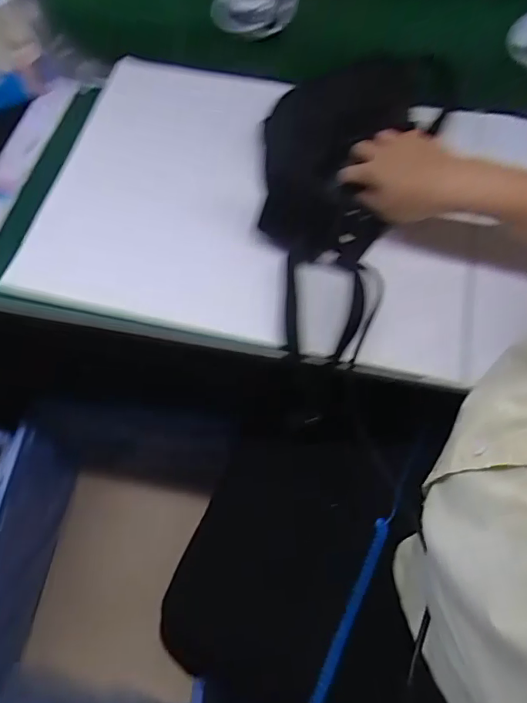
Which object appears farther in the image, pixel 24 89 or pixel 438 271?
pixel 24 89

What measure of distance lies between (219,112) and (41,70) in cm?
22.5

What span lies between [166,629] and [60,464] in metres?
0.591

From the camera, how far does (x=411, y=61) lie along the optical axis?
57.1 cm

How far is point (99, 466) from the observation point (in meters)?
1.147

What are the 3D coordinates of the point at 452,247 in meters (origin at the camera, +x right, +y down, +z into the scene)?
(0.193, -0.106, 0.505)

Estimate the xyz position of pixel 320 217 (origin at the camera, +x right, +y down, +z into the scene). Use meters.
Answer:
(0.060, -0.140, 0.517)

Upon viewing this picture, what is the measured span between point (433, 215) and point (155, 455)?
2.876 feet

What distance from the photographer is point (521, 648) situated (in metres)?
0.187

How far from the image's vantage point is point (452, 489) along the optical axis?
1.027 feet

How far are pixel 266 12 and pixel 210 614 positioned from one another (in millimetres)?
768

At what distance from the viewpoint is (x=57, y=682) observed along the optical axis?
105.4 centimetres

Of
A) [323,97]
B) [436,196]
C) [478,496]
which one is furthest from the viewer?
[323,97]

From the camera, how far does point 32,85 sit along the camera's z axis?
64.4 cm

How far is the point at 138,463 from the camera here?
117.0 centimetres

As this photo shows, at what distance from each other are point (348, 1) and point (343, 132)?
22.1 centimetres

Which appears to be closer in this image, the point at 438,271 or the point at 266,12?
the point at 438,271

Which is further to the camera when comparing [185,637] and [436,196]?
[185,637]

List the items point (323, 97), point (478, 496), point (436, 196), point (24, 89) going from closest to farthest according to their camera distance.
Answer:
point (478, 496) → point (436, 196) → point (323, 97) → point (24, 89)

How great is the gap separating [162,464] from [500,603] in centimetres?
103.4

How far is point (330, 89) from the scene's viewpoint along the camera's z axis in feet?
1.820

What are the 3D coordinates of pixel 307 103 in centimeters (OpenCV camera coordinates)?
(4.8, -27.5, 55.0)

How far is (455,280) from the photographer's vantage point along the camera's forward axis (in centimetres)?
50.5
